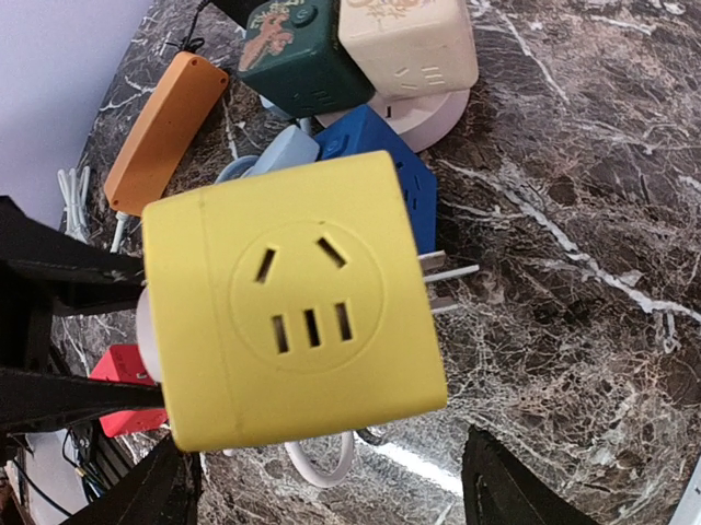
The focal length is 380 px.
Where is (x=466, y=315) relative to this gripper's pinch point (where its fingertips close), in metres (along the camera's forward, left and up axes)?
(0.101, -0.068, 0.024)

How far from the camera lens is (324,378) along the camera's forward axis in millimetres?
71

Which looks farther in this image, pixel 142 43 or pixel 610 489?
pixel 142 43

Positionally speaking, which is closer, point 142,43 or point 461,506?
point 461,506

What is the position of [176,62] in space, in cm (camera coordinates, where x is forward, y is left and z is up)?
(27.5, 14.3, 17.6)

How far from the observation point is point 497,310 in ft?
0.613

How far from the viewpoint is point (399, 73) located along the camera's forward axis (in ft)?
0.538

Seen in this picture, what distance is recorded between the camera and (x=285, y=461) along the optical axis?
23.6cm

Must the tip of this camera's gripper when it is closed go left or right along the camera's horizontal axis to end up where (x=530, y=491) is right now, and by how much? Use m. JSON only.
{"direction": "right", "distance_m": 0.038}

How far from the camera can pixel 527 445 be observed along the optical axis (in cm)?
16.8

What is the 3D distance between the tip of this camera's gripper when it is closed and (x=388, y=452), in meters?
0.129

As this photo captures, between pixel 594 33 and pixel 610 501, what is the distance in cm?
27.9

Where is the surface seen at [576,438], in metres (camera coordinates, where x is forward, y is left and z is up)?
(0.156, -0.125, -0.092)

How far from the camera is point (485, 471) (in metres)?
0.077

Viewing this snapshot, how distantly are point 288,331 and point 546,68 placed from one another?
220mm

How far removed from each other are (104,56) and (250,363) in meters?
0.608

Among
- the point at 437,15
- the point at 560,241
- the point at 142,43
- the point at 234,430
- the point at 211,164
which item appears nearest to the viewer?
the point at 234,430

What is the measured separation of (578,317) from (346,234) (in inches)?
6.10

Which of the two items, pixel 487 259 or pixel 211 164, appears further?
pixel 211 164

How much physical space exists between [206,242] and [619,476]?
22.4cm

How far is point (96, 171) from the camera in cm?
42.3

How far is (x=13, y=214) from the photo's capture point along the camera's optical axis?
3.48 inches

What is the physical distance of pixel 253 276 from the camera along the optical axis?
0.075 m

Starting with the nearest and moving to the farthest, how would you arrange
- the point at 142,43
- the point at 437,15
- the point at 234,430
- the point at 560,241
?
the point at 234,430 → the point at 437,15 → the point at 560,241 → the point at 142,43

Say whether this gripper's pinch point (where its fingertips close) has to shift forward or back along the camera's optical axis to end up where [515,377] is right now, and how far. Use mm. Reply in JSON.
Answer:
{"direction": "forward", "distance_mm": 84}

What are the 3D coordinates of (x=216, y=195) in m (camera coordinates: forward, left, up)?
(0.079, 0.027, 0.015)

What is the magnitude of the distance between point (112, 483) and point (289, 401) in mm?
447
